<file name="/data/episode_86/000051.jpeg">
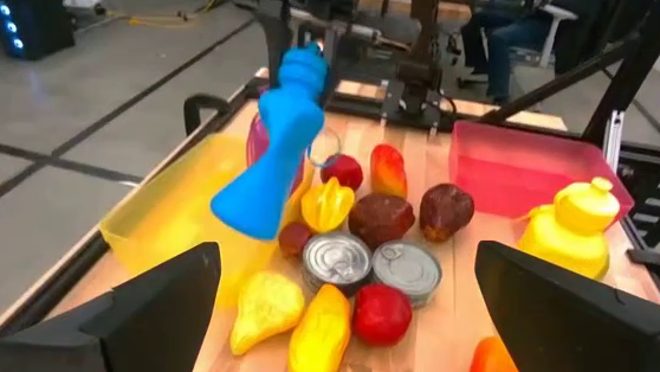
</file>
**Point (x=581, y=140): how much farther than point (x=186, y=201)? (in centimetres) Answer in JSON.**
{"estimate_cm": 20.5}

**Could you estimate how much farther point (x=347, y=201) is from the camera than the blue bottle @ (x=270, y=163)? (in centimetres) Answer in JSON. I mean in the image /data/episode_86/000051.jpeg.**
{"estimate_cm": 20.6}

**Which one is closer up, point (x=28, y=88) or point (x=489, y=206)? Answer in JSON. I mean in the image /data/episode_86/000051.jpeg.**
{"estimate": "point (x=489, y=206)"}

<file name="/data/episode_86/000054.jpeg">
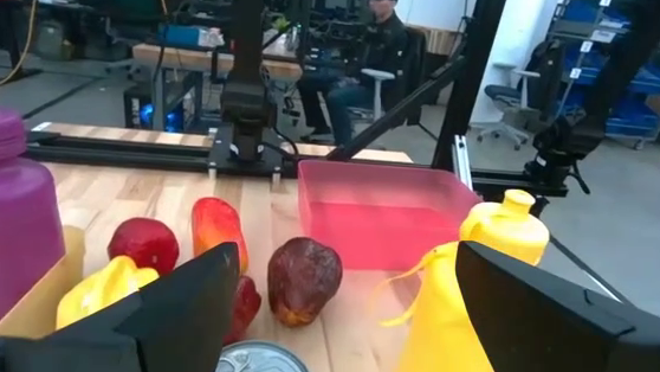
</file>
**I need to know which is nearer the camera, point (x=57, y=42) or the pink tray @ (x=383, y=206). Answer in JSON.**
{"estimate": "pink tray @ (x=383, y=206)"}

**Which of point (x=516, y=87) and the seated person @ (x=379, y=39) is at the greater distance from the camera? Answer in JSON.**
{"estimate": "point (x=516, y=87)"}

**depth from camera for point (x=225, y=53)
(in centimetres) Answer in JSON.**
{"estimate_cm": 176.1}

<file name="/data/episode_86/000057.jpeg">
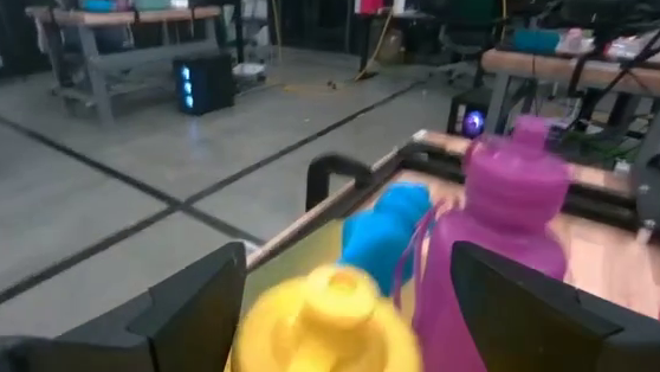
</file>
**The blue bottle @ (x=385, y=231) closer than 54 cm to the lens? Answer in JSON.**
{"estimate": true}

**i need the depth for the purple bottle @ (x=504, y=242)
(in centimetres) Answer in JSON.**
{"estimate_cm": 20.0}

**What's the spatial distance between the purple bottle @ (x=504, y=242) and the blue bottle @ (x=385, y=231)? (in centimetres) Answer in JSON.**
{"estimate_cm": 9.0}

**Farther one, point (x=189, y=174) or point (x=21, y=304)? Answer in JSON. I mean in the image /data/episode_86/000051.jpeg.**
{"estimate": "point (x=189, y=174)"}

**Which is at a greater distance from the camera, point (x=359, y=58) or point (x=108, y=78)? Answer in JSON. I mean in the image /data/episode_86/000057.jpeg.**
{"estimate": "point (x=359, y=58)"}

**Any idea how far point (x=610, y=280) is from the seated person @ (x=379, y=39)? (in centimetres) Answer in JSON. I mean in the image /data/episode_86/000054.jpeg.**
{"estimate_cm": 180.8}

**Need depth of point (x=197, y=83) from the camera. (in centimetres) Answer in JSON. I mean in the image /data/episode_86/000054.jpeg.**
{"estimate_cm": 268.8}

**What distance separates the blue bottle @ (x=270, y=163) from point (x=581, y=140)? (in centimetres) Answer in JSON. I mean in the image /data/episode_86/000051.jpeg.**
{"estimate_cm": 71.8}

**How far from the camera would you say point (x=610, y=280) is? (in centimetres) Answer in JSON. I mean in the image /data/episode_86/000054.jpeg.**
{"estimate_cm": 210.6}

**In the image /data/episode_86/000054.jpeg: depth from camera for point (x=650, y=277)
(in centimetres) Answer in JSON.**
{"estimate_cm": 217.9}

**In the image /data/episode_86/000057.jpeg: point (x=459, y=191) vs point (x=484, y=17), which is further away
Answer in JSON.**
{"estimate": "point (x=484, y=17)"}

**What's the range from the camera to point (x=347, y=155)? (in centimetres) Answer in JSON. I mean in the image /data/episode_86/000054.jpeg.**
{"estimate_cm": 66.9}

